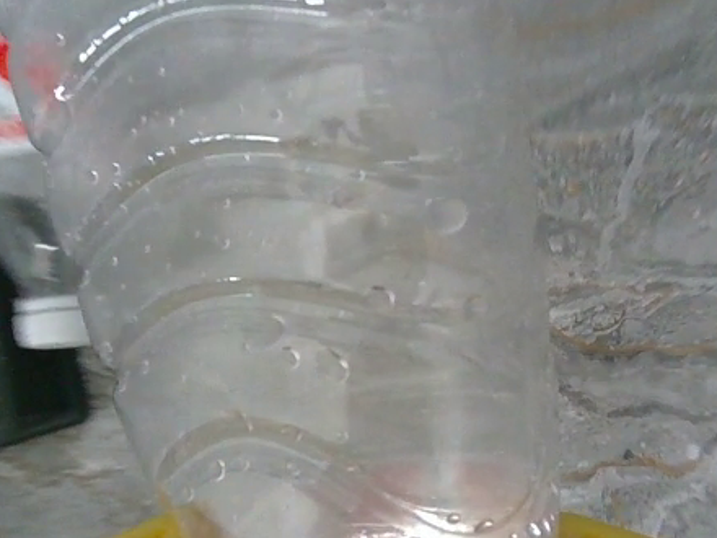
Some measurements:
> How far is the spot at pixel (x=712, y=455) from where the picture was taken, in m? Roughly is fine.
The camera is 0.21 meters from the spot at pixel (x=712, y=455).
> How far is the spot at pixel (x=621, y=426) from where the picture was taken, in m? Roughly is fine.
The camera is 0.22 meters from the spot at pixel (x=621, y=426).
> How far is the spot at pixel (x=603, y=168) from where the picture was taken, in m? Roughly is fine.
The camera is 0.23 meters from the spot at pixel (x=603, y=168).
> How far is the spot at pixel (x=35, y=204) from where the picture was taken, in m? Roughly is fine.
The camera is 0.27 meters from the spot at pixel (x=35, y=204).
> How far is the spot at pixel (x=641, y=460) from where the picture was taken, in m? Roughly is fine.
The camera is 0.22 meters from the spot at pixel (x=641, y=460).
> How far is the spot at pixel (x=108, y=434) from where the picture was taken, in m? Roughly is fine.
The camera is 0.30 meters from the spot at pixel (x=108, y=434).
